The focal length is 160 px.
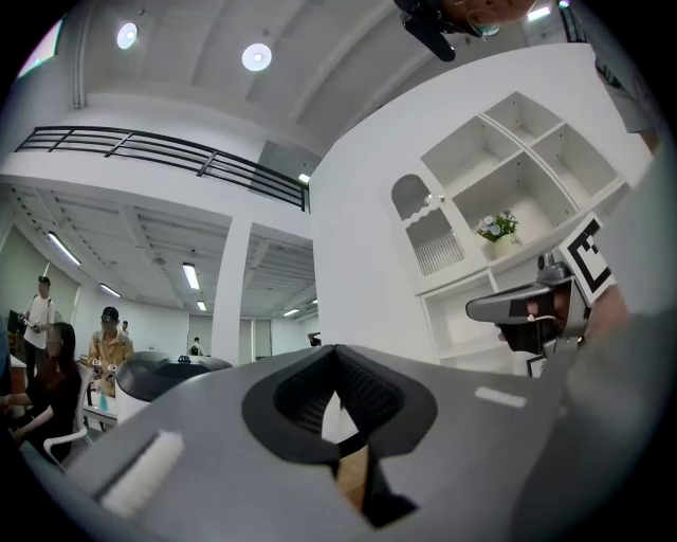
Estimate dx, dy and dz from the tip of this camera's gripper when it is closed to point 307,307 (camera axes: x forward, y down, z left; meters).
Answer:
(5.283, 1.276, 0.970)

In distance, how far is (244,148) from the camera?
2342mm

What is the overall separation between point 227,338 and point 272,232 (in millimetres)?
1215

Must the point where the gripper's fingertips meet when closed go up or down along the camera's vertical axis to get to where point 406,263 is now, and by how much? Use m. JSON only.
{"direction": "up", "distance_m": 0.080}

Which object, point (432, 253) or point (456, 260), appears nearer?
point (456, 260)

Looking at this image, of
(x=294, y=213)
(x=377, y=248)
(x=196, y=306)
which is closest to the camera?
(x=377, y=248)

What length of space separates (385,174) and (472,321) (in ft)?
4.05

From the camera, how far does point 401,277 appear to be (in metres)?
0.94

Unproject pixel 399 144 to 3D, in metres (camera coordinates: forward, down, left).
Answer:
(1.123, -1.083, -0.557)

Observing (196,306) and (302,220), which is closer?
(302,220)

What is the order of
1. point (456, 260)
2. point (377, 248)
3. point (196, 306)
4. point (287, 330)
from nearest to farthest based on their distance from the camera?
point (456, 260), point (377, 248), point (196, 306), point (287, 330)

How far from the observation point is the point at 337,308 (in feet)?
4.52

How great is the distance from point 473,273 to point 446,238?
168mm

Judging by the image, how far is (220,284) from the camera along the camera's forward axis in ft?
3.72

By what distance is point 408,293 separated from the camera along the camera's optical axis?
2.896 feet

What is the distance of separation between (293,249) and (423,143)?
2228 millimetres

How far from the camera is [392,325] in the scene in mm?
925

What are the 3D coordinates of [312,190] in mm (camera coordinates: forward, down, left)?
(2456, -1305, 370)

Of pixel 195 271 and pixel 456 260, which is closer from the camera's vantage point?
pixel 456 260

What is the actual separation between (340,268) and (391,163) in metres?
1.03

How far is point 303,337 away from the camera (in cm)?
615.1

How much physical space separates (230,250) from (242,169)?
1.52m

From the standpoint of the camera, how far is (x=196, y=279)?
230.1 cm

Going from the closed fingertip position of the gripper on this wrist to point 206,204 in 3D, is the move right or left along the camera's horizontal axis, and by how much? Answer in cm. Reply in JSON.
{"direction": "left", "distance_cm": 128.6}

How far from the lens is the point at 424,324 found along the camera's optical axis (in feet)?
1.84

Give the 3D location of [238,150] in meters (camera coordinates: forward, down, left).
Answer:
(2.219, -2.129, 1.732)

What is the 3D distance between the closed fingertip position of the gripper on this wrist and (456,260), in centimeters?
59.5
